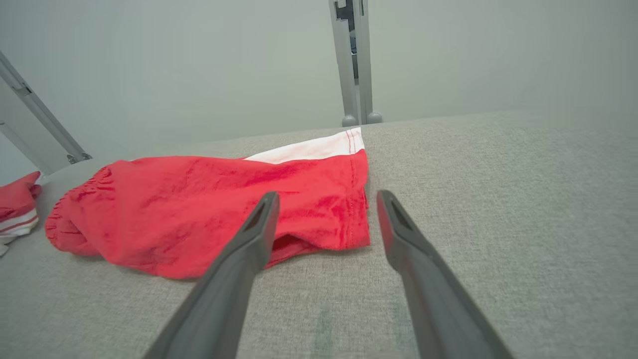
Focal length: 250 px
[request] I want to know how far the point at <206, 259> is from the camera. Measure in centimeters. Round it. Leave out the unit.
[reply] 19
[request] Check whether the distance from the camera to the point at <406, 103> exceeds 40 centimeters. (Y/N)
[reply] Y.
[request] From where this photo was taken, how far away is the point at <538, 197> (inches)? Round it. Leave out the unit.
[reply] 8
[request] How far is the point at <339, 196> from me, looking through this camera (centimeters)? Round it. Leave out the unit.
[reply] 22
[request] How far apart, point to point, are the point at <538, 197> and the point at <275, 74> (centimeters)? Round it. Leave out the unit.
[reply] 60
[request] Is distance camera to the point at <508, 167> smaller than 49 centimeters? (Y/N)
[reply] Y.
